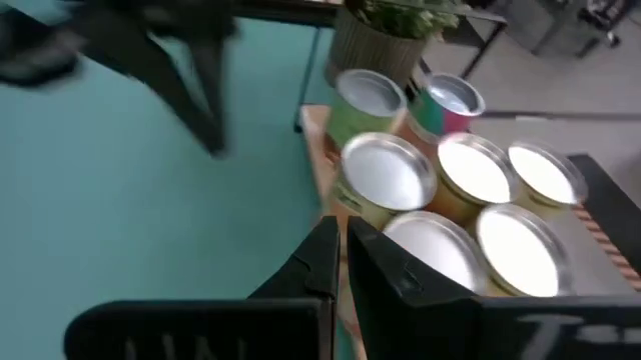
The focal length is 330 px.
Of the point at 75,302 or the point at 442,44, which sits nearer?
the point at 75,302

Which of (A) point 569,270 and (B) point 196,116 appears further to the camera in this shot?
(A) point 569,270

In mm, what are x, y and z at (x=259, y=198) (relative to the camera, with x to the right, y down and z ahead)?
(-61, 21, 349)

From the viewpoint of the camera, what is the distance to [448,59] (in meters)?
2.237

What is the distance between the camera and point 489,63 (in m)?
2.219

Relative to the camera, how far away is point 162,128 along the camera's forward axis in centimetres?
37.3

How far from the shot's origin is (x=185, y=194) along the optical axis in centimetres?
33.1

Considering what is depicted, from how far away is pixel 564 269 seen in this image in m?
0.204

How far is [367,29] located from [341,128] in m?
0.166

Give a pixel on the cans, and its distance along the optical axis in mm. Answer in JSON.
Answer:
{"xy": [452, 200], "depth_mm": 240}

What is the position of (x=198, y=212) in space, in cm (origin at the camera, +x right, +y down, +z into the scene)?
(-11.8, 3.4, 32.3)

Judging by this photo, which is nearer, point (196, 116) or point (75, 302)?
point (196, 116)

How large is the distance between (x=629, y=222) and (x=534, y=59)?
1.416m

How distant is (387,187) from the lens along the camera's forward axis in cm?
21.7

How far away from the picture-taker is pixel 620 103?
7.426 feet

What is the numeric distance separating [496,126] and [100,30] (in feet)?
6.385

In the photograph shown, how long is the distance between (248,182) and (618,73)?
11.243 ft

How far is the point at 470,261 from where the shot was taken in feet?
0.644
